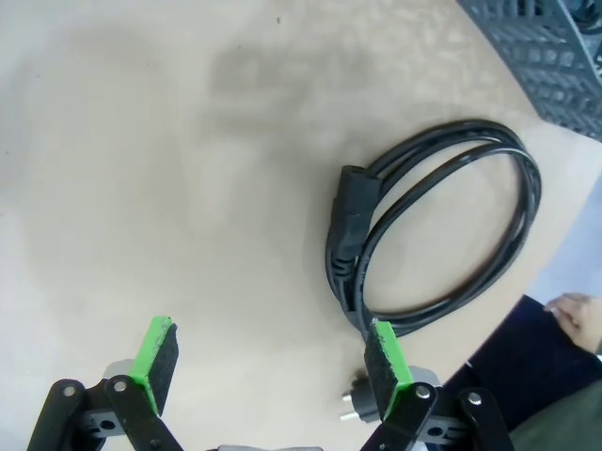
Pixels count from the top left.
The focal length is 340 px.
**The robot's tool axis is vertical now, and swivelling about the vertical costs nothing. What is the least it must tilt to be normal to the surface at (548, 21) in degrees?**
86°.

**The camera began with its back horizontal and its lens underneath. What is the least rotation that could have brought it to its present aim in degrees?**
25°.

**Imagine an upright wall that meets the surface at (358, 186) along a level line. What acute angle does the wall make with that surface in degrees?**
72°.

